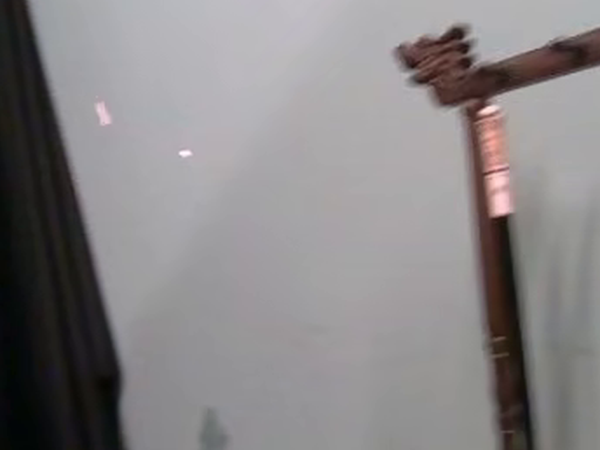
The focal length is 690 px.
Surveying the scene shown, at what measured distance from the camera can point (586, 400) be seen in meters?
0.415

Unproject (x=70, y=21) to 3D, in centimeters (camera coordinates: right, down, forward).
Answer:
(-29.1, -25.7, 92.6)

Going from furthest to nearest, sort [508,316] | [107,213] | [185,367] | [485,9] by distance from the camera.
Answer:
[107,213] → [185,367] → [485,9] → [508,316]

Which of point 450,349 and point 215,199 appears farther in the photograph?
point 215,199

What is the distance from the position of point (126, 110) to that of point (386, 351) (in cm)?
46.2

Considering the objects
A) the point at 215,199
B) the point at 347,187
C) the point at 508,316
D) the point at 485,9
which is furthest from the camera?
the point at 215,199

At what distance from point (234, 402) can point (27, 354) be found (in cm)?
36.0

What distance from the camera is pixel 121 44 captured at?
0.832 metres

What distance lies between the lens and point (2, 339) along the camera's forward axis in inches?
36.92

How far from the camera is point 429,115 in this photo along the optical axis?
1.632ft

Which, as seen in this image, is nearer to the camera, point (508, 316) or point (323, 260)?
point (508, 316)

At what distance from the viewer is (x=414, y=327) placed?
0.528 metres

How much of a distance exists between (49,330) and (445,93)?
70.6 cm

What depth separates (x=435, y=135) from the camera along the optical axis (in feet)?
1.625

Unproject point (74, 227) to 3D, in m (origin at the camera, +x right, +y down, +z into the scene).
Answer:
(-0.298, 0.005, 0.938)

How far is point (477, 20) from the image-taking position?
45.6cm

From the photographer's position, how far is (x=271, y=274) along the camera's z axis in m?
0.662

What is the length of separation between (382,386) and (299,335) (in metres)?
0.111

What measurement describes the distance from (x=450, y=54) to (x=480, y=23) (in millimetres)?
124

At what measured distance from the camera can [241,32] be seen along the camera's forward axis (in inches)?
25.73

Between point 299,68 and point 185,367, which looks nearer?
point 299,68

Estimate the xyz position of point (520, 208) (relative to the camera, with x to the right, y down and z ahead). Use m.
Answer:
(0.144, -0.011, 0.441)

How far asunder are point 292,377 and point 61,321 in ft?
1.315
